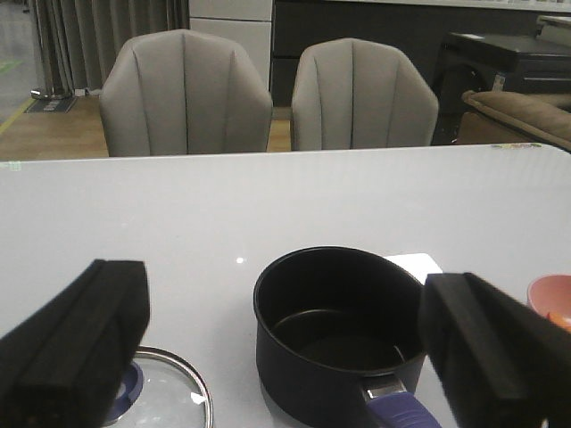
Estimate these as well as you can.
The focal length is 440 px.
Point (34, 183) or point (304, 372): which one is farther away from the camera?
Answer: I'd go with point (34, 183).
Could you work out the distance between point (34, 183) and point (134, 185)? No need to be exact.
Answer: Estimated: 6 inches.
Please report the distance between the lens and point (228, 394). No need to be exact.
Answer: It's 16 inches away.
what is distance of point (161, 288) to the camera
No need to be exact.
Answer: Depth: 21 inches.
distance camera point (134, 185)
No need to be exact.
Answer: That's 31 inches.
If you measured straight from point (228, 394) to point (161, 288) with a ruler, what would you get? No need to be exact.
Answer: It's about 7 inches.
How far is point (391, 60) from me, looking through this camera? No need to be exact.
Answer: Point (391, 60) sits about 55 inches away.
